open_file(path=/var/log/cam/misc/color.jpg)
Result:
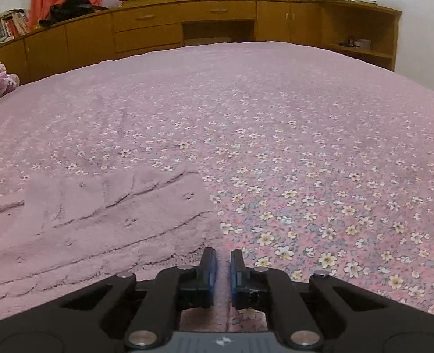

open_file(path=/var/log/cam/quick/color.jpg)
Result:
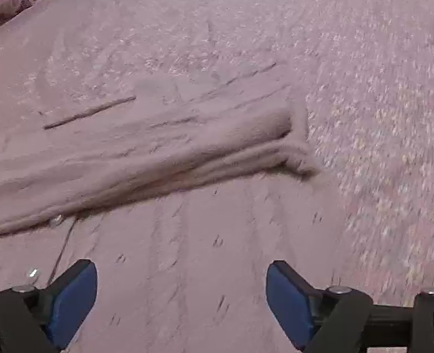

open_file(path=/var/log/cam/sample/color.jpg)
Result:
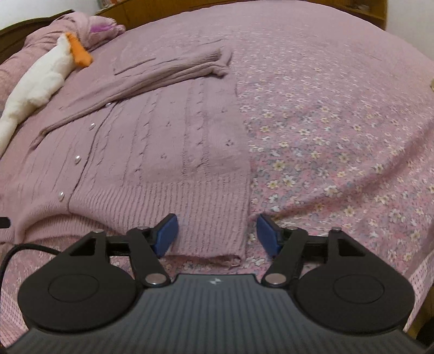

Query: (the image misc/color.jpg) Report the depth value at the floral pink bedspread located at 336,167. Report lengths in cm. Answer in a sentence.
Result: Its depth is about 25.6 cm.
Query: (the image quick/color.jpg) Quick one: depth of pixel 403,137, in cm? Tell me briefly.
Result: Approximately 36.6 cm.
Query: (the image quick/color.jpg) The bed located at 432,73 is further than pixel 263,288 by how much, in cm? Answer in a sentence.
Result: The bed located at 432,73 sits 16.2 cm further back.
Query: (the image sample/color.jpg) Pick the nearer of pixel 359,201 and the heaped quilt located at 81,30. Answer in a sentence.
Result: The closer one is pixel 359,201.
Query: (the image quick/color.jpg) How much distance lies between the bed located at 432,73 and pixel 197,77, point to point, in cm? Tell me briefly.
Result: ~30.4 cm
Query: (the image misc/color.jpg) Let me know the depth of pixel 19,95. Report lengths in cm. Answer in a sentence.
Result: That's 85.2 cm.
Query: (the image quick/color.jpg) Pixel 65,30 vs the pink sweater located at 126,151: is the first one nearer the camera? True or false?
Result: False.
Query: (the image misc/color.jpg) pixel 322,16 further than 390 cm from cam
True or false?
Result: False.
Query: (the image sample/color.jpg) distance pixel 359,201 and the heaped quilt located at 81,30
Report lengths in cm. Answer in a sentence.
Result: It's about 156.6 cm.
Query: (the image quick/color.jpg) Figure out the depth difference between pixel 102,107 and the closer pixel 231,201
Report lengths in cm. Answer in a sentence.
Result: Pixel 102,107 is 20.1 cm farther back.
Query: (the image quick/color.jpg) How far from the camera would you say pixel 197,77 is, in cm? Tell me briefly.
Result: 54.6 cm from the camera.
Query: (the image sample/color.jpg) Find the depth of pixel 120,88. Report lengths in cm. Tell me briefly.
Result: About 36.5 cm.
